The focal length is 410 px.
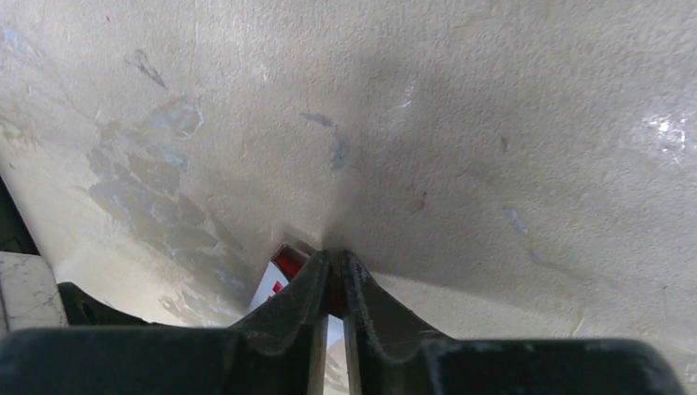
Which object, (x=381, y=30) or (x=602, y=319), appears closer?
(x=381, y=30)

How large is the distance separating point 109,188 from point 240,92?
113 mm

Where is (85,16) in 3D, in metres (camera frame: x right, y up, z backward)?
(-0.088, 0.060, -0.133)

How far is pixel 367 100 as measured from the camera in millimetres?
109

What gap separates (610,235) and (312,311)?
7.6 centimetres

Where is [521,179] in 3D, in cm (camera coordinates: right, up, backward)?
(4.3, 0.4, -10.3)

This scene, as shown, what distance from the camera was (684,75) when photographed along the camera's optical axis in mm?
78

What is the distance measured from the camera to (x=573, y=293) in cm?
11.7

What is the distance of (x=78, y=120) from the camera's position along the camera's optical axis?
0.172 m

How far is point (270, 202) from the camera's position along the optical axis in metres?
0.150

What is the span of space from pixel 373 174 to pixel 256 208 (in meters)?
0.055

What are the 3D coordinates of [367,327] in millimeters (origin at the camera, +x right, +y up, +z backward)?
(4, -25, -78)

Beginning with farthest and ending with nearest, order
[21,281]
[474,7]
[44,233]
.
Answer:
[44,233]
[474,7]
[21,281]

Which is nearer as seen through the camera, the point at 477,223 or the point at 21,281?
the point at 21,281

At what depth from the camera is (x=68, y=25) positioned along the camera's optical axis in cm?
14.0

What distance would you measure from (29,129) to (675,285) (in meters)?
0.262

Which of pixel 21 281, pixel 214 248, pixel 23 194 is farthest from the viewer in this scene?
pixel 23 194

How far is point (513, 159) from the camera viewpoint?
0.101 metres

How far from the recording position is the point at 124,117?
0.157 metres

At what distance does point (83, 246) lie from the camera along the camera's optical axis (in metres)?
0.254

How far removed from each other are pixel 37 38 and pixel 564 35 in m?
0.177

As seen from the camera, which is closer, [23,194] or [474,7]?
[474,7]

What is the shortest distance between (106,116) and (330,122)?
103 millimetres
